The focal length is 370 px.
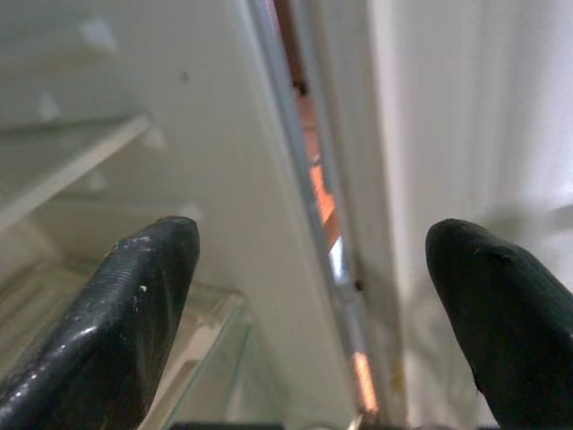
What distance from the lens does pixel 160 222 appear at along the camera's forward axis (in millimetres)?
86

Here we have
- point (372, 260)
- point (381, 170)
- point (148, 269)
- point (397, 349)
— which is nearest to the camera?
point (148, 269)

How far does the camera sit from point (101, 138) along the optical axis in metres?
0.239

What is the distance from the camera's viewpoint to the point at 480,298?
7.5 cm

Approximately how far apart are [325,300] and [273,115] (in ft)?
0.547

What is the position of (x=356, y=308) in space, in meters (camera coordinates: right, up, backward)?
(0.053, -0.074, -0.288)

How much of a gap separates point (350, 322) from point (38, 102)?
11.77 inches

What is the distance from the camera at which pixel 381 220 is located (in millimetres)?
210

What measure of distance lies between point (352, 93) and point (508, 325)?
13.3 centimetres

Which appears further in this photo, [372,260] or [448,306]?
[372,260]

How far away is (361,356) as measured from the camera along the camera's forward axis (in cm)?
33.4

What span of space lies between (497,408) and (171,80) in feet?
0.704

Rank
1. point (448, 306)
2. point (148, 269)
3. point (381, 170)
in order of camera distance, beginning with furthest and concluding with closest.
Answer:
1. point (381, 170)
2. point (448, 306)
3. point (148, 269)

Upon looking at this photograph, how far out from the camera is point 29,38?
0.224 m

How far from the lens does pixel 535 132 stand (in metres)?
0.150

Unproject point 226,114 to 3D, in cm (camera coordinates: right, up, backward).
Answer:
(-3.8, 6.0, -21.4)

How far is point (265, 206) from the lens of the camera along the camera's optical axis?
25.3cm

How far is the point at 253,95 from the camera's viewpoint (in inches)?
7.93

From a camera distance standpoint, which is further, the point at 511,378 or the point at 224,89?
the point at 224,89

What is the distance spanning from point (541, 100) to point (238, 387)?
0.364m

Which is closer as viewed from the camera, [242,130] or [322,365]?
[242,130]

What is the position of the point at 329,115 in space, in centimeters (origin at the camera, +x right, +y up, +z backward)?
(2.1, 5.3, -19.1)

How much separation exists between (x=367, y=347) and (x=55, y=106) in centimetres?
31.1
